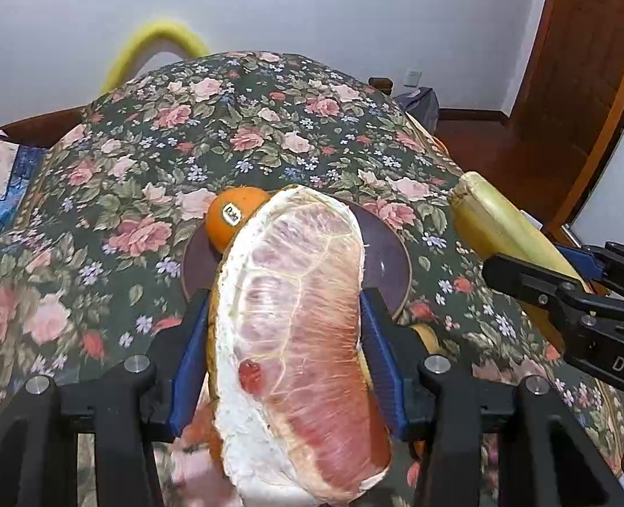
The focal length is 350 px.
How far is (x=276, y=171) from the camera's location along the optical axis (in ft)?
1.384

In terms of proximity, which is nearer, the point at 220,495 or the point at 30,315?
the point at 220,495

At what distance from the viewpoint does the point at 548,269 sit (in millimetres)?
147

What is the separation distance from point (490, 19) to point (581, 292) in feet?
6.922

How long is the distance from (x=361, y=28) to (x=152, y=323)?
5.202 feet

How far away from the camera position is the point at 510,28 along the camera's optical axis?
1554 mm

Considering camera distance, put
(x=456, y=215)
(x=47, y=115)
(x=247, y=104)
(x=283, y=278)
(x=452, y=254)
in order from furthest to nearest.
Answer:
(x=47, y=115)
(x=247, y=104)
(x=452, y=254)
(x=456, y=215)
(x=283, y=278)

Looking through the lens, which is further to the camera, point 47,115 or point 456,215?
point 47,115

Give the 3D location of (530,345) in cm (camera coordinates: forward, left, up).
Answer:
(28.7, -21.2, -9.6)

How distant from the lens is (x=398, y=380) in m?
0.079

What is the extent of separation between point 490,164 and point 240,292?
1951mm

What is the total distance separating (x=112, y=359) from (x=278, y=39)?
144.6cm

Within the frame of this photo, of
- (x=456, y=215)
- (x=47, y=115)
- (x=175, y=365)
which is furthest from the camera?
(x=47, y=115)

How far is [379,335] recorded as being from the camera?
0.316 ft

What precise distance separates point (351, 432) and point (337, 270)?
54mm

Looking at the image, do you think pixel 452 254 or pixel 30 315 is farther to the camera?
pixel 452 254

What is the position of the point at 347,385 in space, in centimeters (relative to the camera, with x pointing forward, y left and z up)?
(10.1, -1.1, -4.0)

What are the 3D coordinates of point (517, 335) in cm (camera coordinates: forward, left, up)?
(28.6, -19.3, -8.3)

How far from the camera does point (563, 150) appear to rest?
163.5 cm

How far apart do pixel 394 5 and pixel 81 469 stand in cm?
180.1

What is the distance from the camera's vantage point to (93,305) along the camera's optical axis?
237mm

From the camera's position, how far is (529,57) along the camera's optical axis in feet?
5.429

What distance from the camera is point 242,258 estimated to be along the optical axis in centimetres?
11.1
